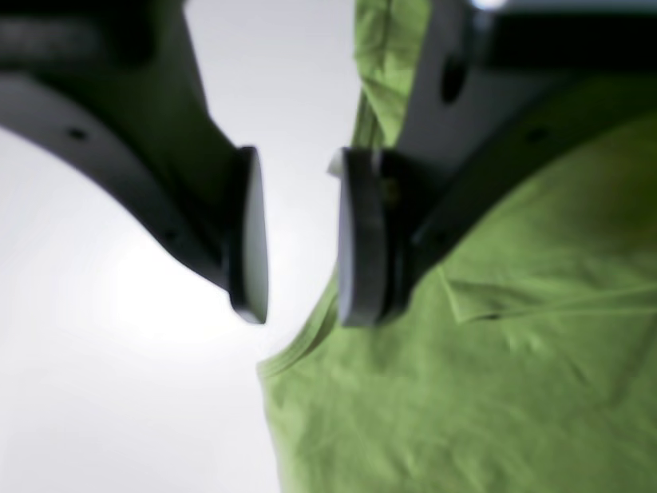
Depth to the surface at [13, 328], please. Around 0.292 metres
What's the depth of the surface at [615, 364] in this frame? Around 0.172 metres
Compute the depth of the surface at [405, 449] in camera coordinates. Around 0.201 metres
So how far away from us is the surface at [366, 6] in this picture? Around 0.188 metres
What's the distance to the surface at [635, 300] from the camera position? Around 0.167 metres
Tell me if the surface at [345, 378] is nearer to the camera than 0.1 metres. No
